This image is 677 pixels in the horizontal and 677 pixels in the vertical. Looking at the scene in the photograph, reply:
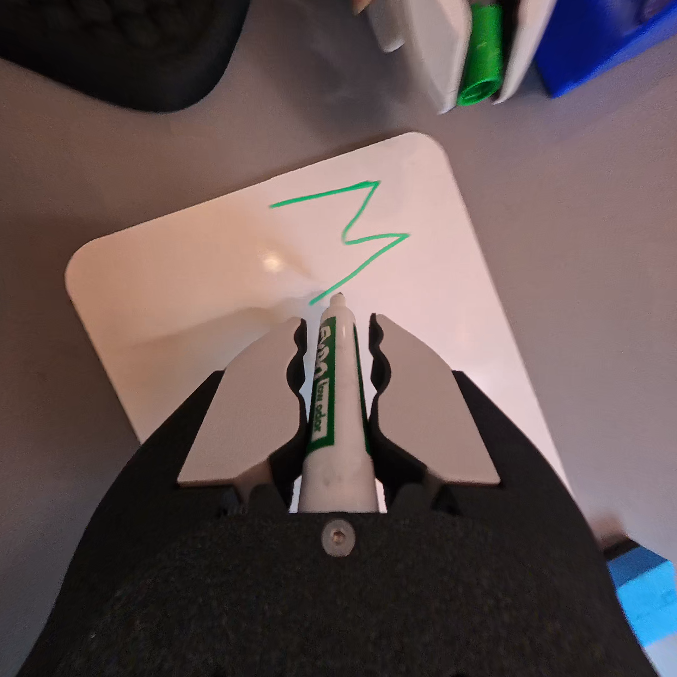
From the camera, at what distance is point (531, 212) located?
19.3 centimetres

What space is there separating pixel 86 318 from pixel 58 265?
0.03 m

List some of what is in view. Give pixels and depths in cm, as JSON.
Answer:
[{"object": "marker", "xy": [339, 395], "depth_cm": 8.2}]

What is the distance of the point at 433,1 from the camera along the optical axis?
9.7 cm

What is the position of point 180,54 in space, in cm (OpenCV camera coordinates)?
(-8.1, -14.5, 14.5)

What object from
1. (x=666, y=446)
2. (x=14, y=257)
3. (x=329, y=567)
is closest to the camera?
(x=329, y=567)

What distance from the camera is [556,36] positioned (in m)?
0.17

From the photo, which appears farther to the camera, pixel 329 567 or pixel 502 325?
pixel 502 325

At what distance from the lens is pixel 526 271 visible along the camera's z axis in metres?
0.19

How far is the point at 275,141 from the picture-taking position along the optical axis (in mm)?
168

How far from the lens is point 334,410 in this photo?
0.08 metres

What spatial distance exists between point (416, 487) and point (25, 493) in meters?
0.20

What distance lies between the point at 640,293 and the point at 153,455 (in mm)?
303

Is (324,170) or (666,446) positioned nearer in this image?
(324,170)

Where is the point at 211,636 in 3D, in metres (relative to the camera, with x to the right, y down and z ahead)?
(-0.018, 0.041, 0.039)

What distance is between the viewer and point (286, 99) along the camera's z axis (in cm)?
16.9

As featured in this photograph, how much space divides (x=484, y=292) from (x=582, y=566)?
164mm

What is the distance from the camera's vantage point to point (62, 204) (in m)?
0.15
